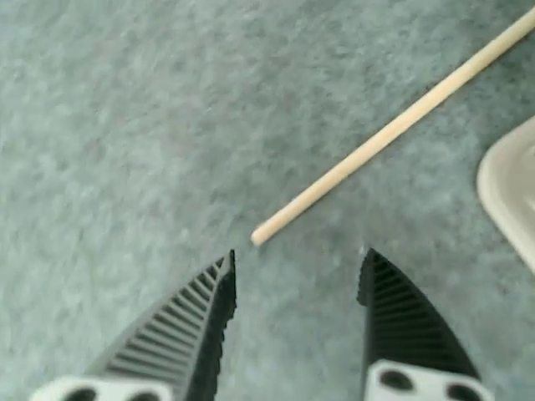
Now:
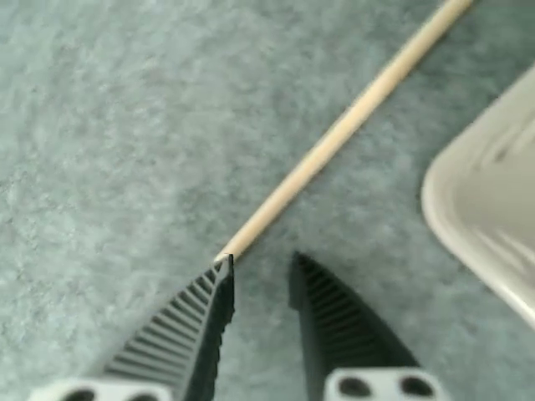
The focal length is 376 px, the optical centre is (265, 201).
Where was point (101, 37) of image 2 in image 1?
[201, 17]
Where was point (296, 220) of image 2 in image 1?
[346, 194]
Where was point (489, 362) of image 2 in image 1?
[481, 322]
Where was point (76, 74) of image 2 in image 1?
[173, 44]
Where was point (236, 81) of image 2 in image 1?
[314, 75]
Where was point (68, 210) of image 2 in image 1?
[148, 158]
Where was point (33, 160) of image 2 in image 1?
[121, 111]
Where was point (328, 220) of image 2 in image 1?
[373, 199]
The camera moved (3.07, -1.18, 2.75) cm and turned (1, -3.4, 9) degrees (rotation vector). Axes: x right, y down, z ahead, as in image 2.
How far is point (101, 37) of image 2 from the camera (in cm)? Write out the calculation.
In image 1: (201, 17)
Lens distortion: small
Without the rotation = (201, 17) rotated by (-1, 3.4, -9) degrees = (197, 37)
Disparity in x = 197 - 101 = 96 px
Pixels from centre = 197 - 265 = -68 px
Depth = (focal length * move right - pixels from centre * move ahead) / disparity = (376 * 3.07 - (-68) * 2.75) / 96 = (1154.32 - (-187)) / 96 = 1341.32 / 96 = 14.0 cm
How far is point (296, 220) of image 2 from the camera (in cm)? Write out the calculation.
In image 1: (346, 194)
Lens distortion: small
Without the rotation = (346, 194) rotated by (-1, 3.4, -9) degrees = (368, 186)
Disparity in x = 368 - 296 = 72 px
Pixels from centre = 368 - 265 = 103 px
Depth = (focal length * move right - pixels from centre * move ahead) / disparity = (376 * 3.07 - 103 * 2.75) / 72 = (1154.32 - 283.25) / 72 = 871.07 / 72 = 12.1 cm
